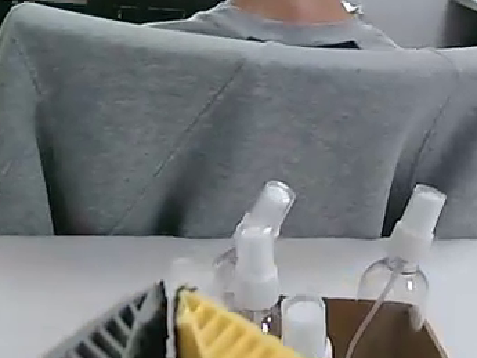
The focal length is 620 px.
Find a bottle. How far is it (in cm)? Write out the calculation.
Location: (255, 285)
Edge pixels: (234, 281), (278, 281)
Size in pixels = 278 - 234 = 44 px
Actual size ≈ 2.1 cm
Depth = focal length * actual size / size in pixels = 620 * 2.1 / 44 = 29.6 cm
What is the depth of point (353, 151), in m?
0.549
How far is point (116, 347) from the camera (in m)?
0.102
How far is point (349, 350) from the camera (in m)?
0.422
